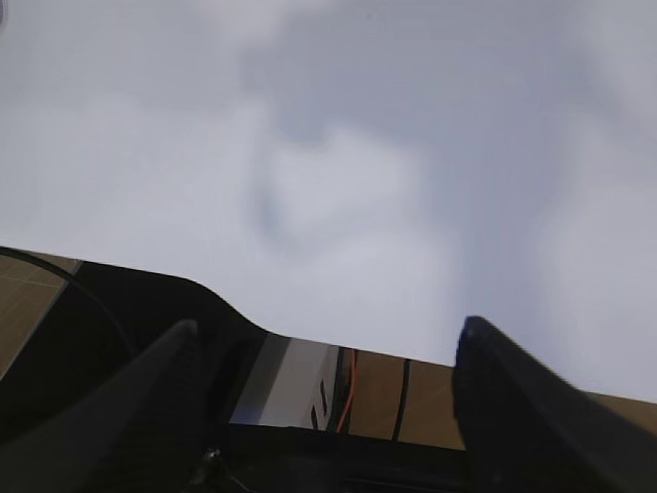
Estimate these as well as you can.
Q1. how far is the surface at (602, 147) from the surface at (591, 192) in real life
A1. 2.2 centimetres

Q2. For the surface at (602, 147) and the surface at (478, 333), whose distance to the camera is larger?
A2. The surface at (602, 147)

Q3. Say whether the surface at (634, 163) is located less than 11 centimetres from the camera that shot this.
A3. No

